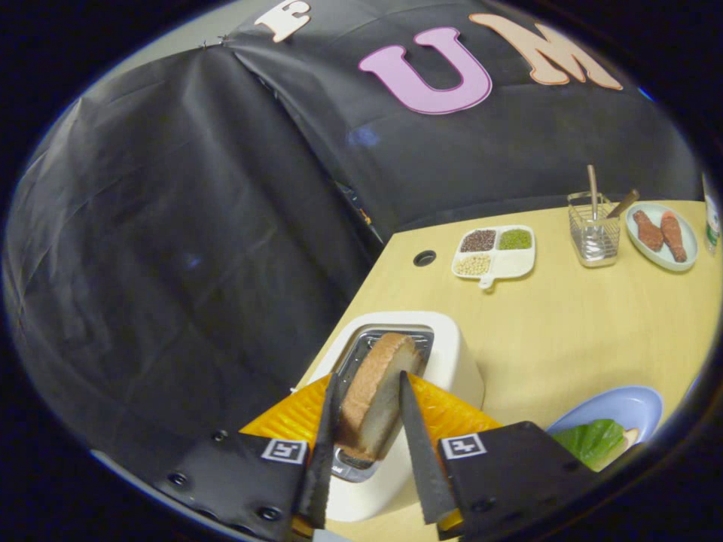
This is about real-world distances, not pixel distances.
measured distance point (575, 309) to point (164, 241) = 31.3 inches
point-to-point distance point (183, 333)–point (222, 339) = 4.0 inches
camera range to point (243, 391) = 19.8 inches
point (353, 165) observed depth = 28.9 inches
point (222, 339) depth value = 19.8 inches
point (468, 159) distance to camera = 23.0 inches
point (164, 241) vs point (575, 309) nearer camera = point (575, 309)
